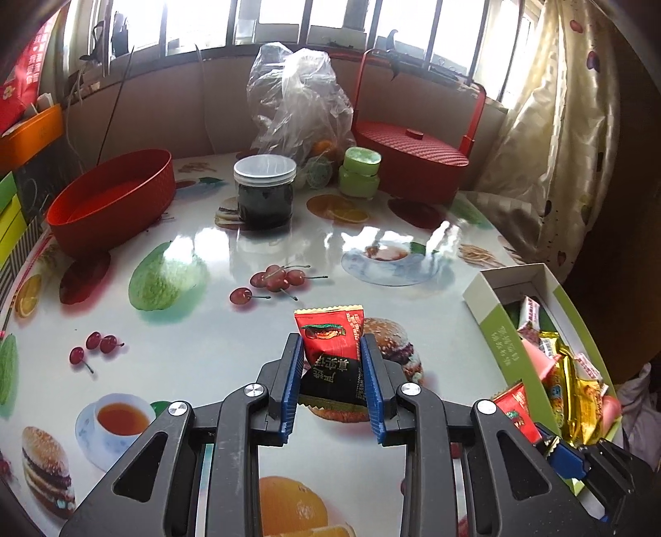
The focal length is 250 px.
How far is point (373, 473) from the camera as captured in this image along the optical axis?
124 millimetres

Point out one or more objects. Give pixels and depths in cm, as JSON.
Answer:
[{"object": "table", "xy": [198, 331], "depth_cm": 17.8}]

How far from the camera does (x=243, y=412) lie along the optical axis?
0.220 feet

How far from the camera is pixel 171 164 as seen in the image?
0.913 feet

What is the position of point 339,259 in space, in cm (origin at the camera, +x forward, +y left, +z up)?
(25.3, -1.1, 1.8)

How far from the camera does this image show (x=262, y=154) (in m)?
0.28

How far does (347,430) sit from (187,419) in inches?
4.51

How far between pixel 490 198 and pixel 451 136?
0.629 feet

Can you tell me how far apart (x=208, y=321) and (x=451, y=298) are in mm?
227

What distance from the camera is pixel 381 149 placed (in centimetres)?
33.3

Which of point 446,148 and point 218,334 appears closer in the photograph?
point 218,334

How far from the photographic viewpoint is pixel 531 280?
0.26 m

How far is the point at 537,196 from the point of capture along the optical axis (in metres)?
0.48

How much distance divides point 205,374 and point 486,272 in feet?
0.85

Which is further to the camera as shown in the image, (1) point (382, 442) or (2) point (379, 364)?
(2) point (379, 364)

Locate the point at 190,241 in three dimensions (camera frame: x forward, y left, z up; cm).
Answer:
(24.4, 14.9, 3.8)

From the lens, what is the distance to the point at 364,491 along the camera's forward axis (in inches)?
4.53

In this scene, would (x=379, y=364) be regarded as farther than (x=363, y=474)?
No
